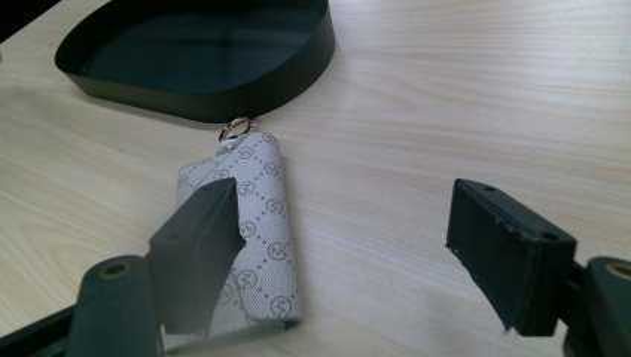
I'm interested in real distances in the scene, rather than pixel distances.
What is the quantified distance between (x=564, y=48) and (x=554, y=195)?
0.363 feet

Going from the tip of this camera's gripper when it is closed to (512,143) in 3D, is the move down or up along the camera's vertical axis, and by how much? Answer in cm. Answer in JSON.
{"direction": "up", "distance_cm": 2.5}

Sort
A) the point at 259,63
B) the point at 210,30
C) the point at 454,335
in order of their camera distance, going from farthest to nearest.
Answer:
1. the point at 210,30
2. the point at 259,63
3. the point at 454,335

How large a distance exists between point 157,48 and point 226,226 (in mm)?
317

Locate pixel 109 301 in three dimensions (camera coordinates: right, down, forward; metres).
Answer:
(-0.035, 0.021, 0.055)

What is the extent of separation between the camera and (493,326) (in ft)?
0.419

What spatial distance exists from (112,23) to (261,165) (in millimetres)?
329

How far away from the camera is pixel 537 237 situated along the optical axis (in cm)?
6.4

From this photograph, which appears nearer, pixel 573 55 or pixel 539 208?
pixel 539 208

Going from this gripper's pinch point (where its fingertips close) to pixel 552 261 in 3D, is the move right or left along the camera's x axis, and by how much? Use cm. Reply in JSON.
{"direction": "right", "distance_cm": 3.9}

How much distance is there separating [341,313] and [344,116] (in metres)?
0.122

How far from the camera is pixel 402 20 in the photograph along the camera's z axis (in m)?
0.258

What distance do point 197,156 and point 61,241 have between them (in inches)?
4.04

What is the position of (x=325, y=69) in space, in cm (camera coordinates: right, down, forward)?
(0.8, -8.3, 24.5)

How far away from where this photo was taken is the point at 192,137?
0.239 metres

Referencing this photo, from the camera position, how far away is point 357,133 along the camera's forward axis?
0.202 metres

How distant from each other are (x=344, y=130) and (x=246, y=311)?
4.83 inches

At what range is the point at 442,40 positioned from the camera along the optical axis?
0.761 feet

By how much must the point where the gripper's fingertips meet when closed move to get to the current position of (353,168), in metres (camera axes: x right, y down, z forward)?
(0.013, -0.012, 0.075)

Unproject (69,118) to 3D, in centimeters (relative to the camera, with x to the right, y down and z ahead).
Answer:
(-22.9, -5.6, 29.9)

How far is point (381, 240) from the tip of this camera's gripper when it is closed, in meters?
0.058

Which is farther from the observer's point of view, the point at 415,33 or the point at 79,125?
the point at 79,125

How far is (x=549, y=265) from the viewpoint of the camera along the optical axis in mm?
64

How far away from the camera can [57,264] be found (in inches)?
7.91

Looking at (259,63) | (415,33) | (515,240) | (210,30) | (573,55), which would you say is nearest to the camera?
(515,240)

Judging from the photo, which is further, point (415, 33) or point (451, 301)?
point (415, 33)

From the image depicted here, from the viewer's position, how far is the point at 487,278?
8.0 cm
